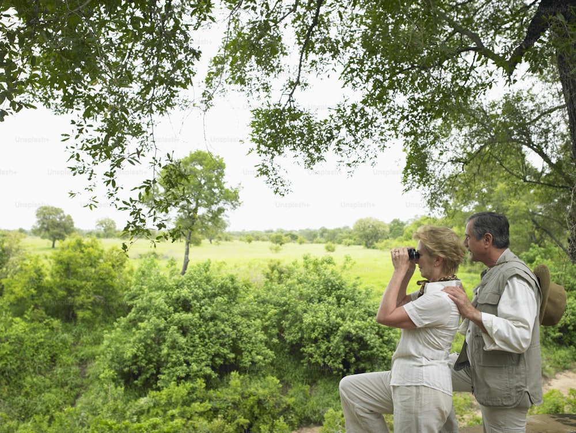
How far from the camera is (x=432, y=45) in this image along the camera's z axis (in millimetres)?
3969

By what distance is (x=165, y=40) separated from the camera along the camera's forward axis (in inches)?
134

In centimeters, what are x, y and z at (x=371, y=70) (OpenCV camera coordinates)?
(100, -173, 538)

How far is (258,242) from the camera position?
16938mm

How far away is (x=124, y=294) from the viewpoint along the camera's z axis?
12.6 metres

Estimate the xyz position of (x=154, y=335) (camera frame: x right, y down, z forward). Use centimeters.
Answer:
(-278, 248, 941)

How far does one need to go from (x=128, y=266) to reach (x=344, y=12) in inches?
441

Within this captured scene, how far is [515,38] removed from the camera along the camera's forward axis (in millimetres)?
5133

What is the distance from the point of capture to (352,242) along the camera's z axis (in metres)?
17.6

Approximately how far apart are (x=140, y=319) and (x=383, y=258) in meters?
9.87

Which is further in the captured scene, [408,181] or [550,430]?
[408,181]

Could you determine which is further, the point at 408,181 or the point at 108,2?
the point at 408,181

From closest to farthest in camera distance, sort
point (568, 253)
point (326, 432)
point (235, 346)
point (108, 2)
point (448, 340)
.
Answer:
point (448, 340)
point (108, 2)
point (568, 253)
point (326, 432)
point (235, 346)

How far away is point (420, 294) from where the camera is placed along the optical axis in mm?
2234

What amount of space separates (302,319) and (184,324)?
270 cm

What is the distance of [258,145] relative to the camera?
19.4 feet

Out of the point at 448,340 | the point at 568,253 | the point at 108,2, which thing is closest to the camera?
the point at 448,340

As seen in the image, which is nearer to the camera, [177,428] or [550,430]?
[550,430]

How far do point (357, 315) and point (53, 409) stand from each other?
6.61 meters

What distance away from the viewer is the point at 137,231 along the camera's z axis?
337cm

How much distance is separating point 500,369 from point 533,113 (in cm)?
723

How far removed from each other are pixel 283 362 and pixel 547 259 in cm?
890

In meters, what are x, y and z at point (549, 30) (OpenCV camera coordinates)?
(2.23, -1.58, 3.85)
